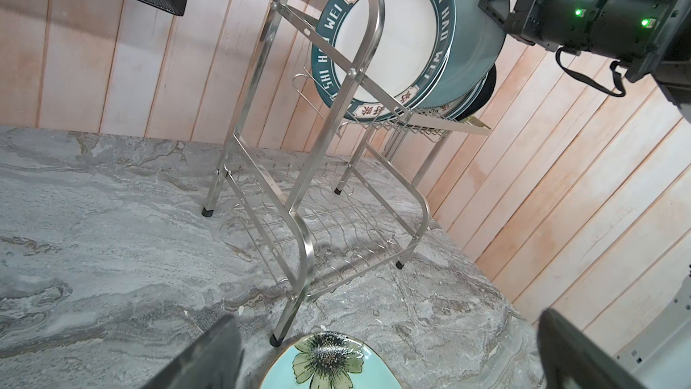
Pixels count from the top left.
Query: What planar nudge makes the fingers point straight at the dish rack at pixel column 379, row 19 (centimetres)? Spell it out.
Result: left one centimetre, then up seven centimetres
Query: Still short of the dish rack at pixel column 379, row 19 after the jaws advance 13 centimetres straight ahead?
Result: yes
